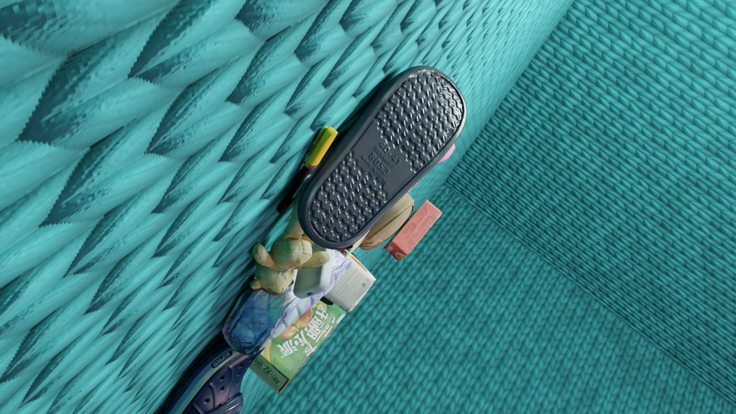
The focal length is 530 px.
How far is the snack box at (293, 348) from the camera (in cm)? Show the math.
Edges: (334, 304), (266, 383)
Real span across the line of sight: about 22.2 cm
Span in pixels = sqrt((334 - 266)^2 + (383 - 304)^2) = 104 px
Depth = focal length * real span / span in pixels = 530 * 22.2 / 104 = 113.1 cm
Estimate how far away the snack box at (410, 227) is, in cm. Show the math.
Edges: (434, 205), (392, 256)
Real span across the line of sight: about 13.6 cm
Span in pixels = sqrt((434 - 392)^2 + (256 - 205)^2) = 66 px
Depth = focal length * real span / span in pixels = 530 * 13.6 / 66 = 109.2 cm
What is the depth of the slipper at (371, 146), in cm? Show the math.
Edges: (451, 79), (308, 237)
Real span across the line of sight: about 25.3 cm
Span in pixels = sqrt((451 - 308)^2 + (237 - 79)^2) = 213 px
Depth = focal length * real span / span in pixels = 530 * 25.3 / 213 = 63.0 cm
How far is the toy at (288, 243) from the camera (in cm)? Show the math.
Edges: (297, 198), (252, 290)
Real span across the line of sight: about 12.4 cm
Span in pixels = sqrt((297 - 252)^2 + (290 - 198)^2) = 102 px
Depth = focal length * real span / span in pixels = 530 * 12.4 / 102 = 64.4 cm
